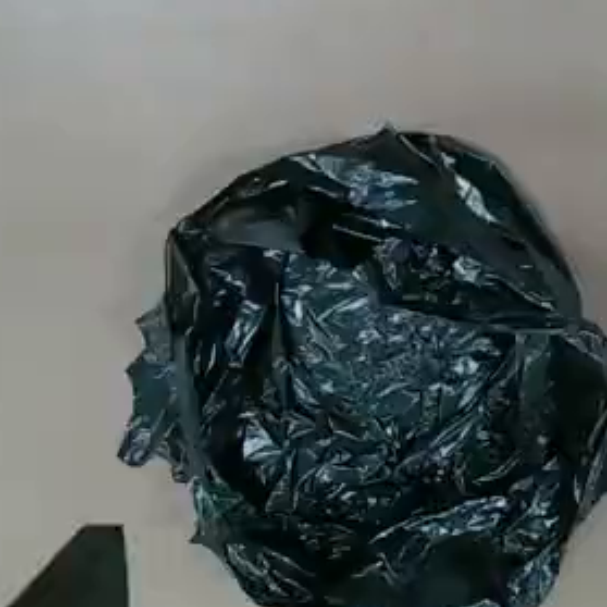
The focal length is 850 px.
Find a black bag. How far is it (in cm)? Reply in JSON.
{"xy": [383, 399], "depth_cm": 62.0}
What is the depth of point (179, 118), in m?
0.57
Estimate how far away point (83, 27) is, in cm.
54.9
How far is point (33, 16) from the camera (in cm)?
54.6
